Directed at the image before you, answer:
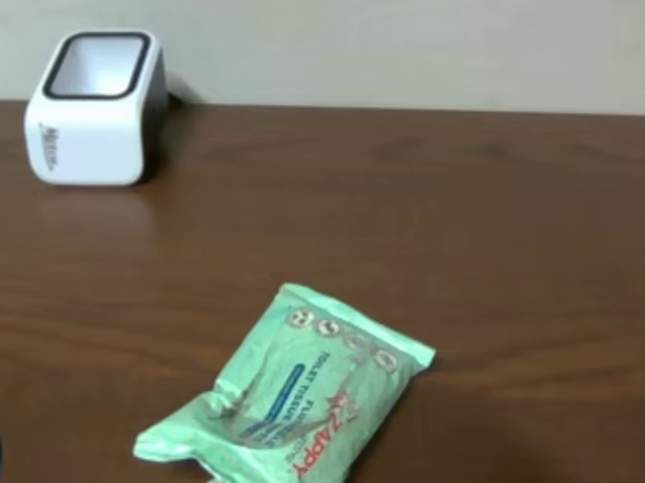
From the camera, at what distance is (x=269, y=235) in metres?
0.434

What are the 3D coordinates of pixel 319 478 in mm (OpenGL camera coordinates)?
(-1, -90, -251)

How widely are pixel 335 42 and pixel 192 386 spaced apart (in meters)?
0.364

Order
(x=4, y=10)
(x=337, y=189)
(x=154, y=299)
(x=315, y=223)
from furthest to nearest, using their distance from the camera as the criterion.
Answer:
1. (x=4, y=10)
2. (x=337, y=189)
3. (x=315, y=223)
4. (x=154, y=299)

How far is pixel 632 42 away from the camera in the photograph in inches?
21.69

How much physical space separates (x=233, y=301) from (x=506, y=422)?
0.535 ft

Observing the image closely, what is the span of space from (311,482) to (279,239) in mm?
205

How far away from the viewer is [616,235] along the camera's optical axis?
0.431 meters

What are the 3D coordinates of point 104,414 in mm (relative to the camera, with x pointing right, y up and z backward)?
(-104, -82, -311)

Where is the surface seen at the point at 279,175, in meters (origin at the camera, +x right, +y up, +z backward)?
(-0.033, 0.052, -0.502)

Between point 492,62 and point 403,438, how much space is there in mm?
387

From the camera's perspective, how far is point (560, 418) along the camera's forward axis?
0.308 meters

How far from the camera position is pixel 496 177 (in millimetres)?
496

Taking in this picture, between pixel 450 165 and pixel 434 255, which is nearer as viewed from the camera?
pixel 434 255

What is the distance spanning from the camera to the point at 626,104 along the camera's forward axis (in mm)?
582

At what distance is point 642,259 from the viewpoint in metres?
0.410

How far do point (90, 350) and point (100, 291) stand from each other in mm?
51

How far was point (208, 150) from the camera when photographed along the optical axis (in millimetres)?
539

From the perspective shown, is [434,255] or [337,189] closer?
[434,255]

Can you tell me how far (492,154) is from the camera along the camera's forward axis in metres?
0.527

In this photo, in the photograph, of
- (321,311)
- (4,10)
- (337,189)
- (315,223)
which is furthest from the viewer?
(4,10)

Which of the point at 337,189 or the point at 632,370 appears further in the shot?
the point at 337,189

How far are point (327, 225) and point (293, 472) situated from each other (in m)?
0.220
